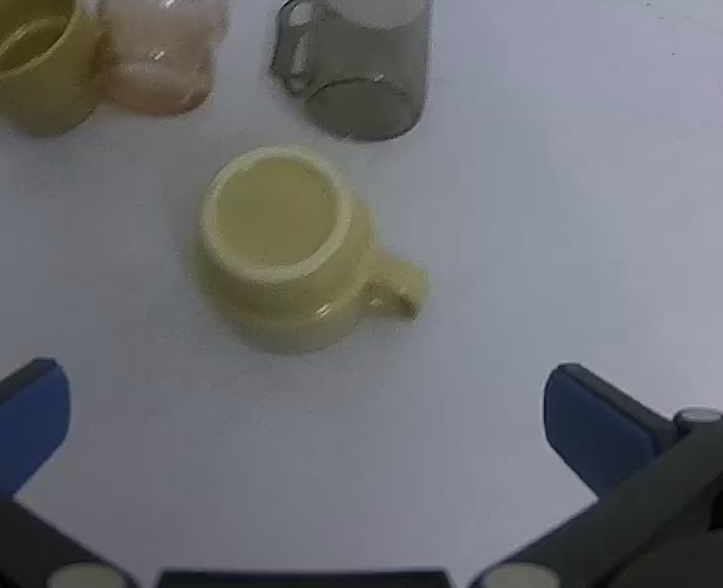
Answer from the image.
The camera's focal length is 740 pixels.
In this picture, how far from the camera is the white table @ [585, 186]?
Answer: approximately 15.4 inches
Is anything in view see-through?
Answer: Yes, some of the items at the top of the view are see-through.
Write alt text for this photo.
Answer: A robot gripper reaches over a pale surface with several cups and mugs on it.
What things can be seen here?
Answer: Yellow cups, a grey glass mug, a pinkish glass, gripper fingers
